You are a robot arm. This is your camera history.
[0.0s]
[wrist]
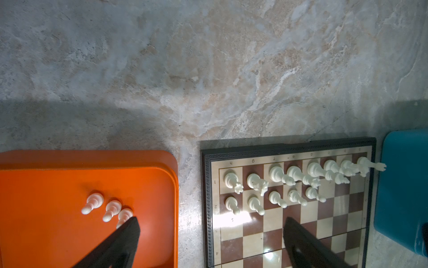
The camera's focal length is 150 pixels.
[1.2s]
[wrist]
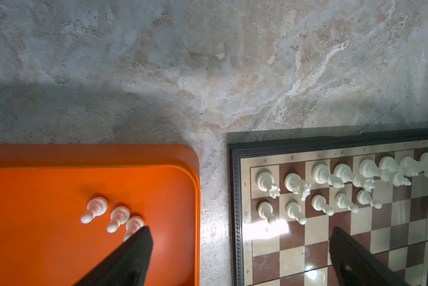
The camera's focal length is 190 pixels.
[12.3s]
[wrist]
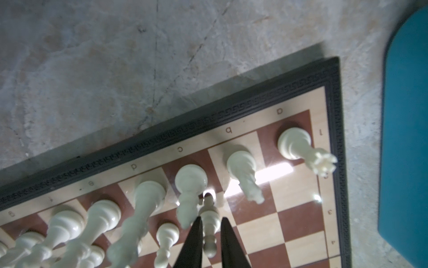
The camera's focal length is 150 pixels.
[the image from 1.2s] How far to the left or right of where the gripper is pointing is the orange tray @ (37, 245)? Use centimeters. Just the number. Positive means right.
-18.2
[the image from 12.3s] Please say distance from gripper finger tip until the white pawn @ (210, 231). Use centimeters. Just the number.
0.7
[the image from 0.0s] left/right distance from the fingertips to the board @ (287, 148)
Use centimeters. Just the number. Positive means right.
10.8
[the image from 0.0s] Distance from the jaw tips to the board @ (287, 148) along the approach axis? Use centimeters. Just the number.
11.8
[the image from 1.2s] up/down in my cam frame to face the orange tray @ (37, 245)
down
